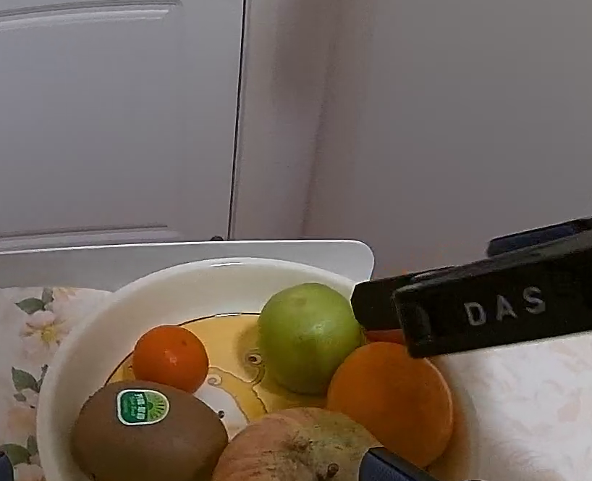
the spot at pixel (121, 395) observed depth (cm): 20.1
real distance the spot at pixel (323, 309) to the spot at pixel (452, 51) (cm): 58.2
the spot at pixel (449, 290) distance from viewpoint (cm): 14.8
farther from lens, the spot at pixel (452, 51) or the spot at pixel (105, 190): spot at pixel (105, 190)
